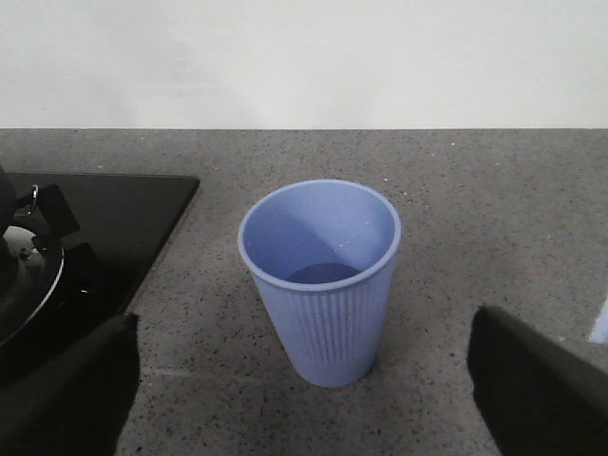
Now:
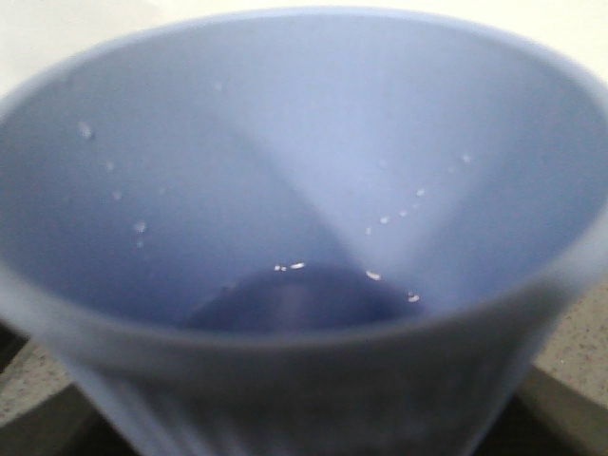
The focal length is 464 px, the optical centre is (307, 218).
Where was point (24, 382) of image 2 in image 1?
[148, 302]
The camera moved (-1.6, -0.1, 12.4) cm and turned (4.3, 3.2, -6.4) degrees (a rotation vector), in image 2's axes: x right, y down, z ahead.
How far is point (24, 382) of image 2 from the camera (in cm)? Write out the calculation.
Match in image 1: (148, 302)
Lens distortion: small
Without the rotation = (148, 302) rotated by (-4.3, -3.2, 6.4) degrees = (105, 320)
Shift in x = 105 - 24 = 81 px
Pixels from centre = 105 - 307 = -202 px
Depth = (focal length * move right - pixels from centre * move ahead) / shift = (464 * (-1.6) - (-202) * 12.4) / 81 = (-742.4 - (-2504.8)) / 81 = 1762.4 / 81 = 21.8 cm
